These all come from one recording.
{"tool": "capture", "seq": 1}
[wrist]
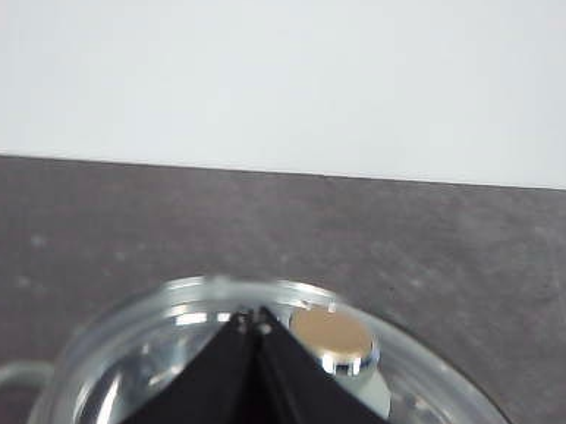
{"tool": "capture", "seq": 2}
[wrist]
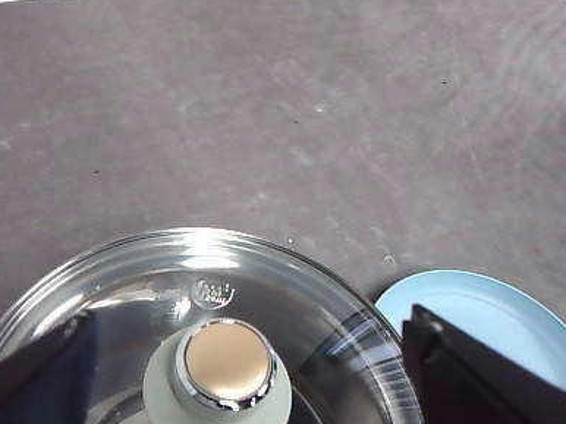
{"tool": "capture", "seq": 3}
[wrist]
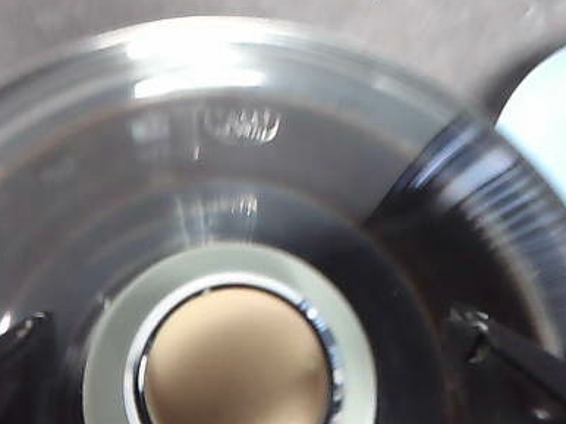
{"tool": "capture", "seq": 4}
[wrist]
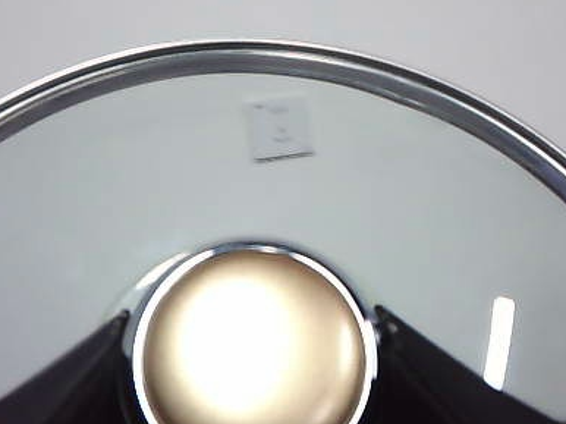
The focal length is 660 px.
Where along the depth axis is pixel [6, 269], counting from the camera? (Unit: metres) 0.167
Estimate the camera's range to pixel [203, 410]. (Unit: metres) 0.092
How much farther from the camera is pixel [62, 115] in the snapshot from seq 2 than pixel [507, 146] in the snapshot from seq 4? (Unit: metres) 0.477
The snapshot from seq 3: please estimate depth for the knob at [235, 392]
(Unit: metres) 0.140
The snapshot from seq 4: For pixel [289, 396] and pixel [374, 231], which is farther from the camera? pixel [374, 231]
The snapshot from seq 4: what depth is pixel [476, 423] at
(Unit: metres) 0.088
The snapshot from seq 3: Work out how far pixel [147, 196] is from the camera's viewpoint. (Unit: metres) 0.250
